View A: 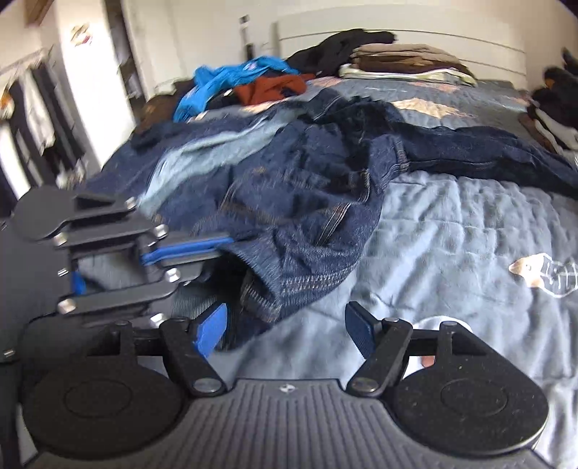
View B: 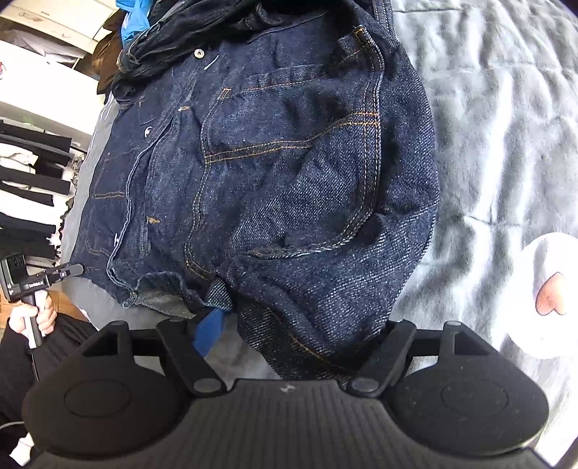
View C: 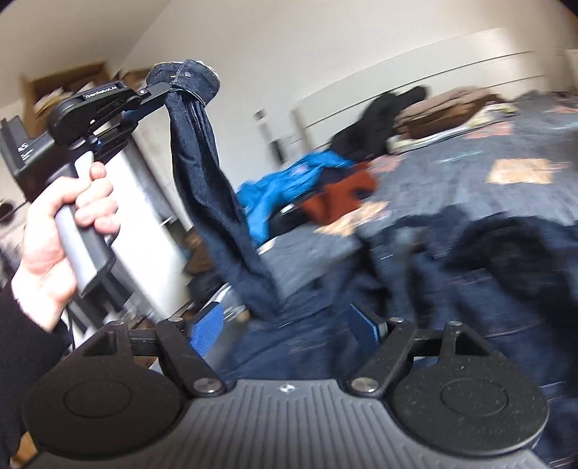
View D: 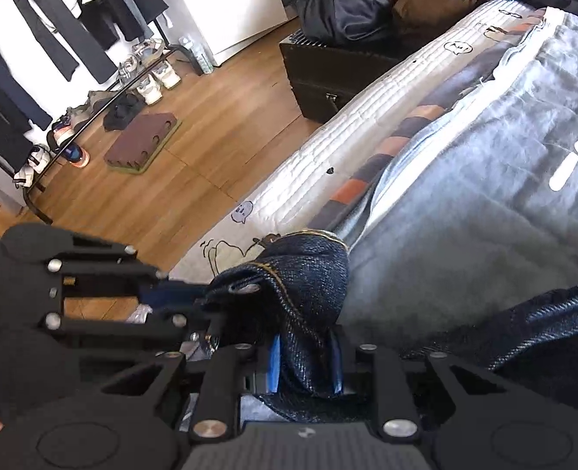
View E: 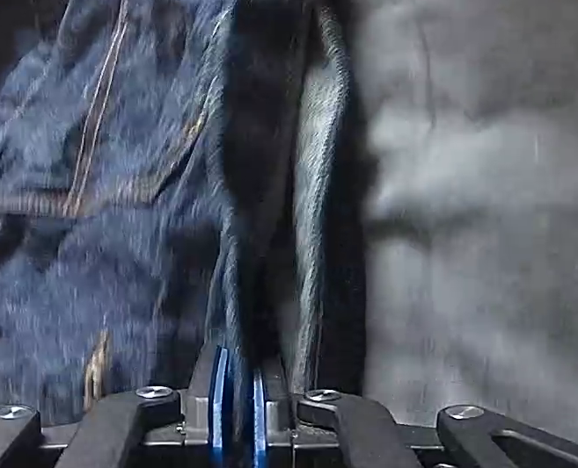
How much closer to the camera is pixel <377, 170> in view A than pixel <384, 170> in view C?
736 millimeters
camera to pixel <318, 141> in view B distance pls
approx. 151 millimeters
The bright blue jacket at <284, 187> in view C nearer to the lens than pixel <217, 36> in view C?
yes
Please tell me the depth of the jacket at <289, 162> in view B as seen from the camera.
approx. 172 millimeters
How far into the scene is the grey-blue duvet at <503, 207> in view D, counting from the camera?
approx. 165 millimeters
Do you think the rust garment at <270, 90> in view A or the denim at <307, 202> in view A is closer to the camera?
the denim
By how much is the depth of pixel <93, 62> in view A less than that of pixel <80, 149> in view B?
287 millimeters
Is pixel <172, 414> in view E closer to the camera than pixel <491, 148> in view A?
yes
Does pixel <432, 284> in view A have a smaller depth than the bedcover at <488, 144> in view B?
no
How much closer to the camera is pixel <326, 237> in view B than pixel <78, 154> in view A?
1298 millimeters
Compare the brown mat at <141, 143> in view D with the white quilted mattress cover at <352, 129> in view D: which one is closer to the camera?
the white quilted mattress cover
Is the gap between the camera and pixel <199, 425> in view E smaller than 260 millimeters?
yes
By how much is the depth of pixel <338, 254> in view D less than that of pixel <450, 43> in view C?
861 millimeters
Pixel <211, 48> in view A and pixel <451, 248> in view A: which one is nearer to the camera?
pixel <451, 248> in view A
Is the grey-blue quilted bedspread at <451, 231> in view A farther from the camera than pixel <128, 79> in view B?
no
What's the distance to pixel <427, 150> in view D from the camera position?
approx. 194 millimeters
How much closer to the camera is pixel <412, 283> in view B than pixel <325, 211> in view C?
679 millimeters
